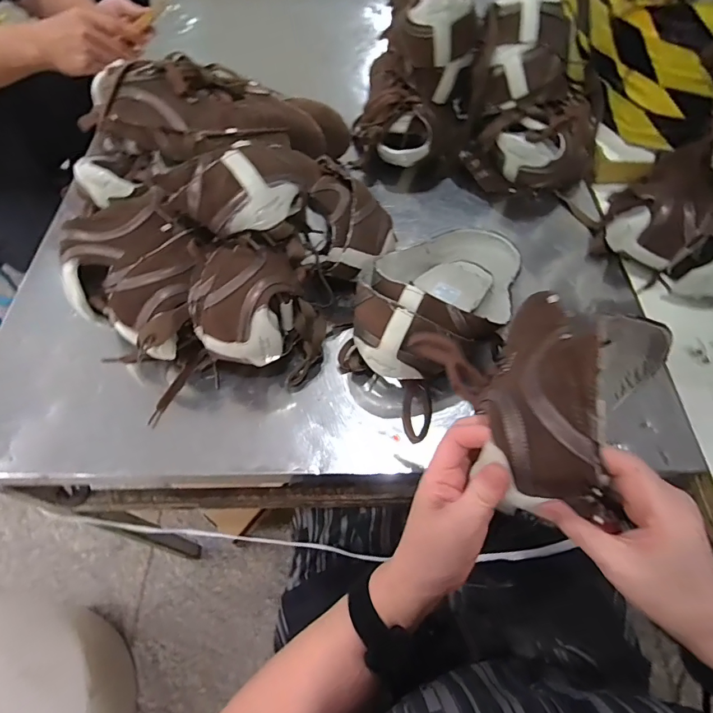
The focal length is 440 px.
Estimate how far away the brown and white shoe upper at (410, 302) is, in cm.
52.2
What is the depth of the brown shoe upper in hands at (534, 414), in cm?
32.2
